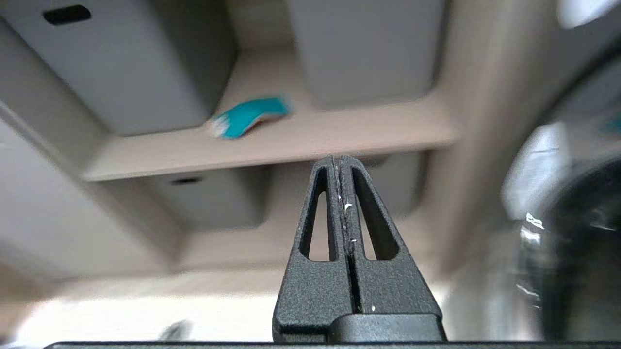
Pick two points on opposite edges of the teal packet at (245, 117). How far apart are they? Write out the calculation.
Physical size ≈ 16.8 cm
Edge pixels: (210, 134), (283, 99)
Size in the image = √((283 - 210)² + (134 - 99)²) = 81 px
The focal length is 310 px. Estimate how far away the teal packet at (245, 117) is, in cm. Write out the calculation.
Distance = focal length × physical size / size in the image = 310 × 16.8 / 81 = 64.3 cm
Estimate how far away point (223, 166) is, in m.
0.59
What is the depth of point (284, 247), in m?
0.90
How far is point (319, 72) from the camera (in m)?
0.56
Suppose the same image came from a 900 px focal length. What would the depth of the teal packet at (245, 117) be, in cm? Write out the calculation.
Distance = focal length × physical size / size in the image = 900 × 16.8 / 81 = 186.7 cm
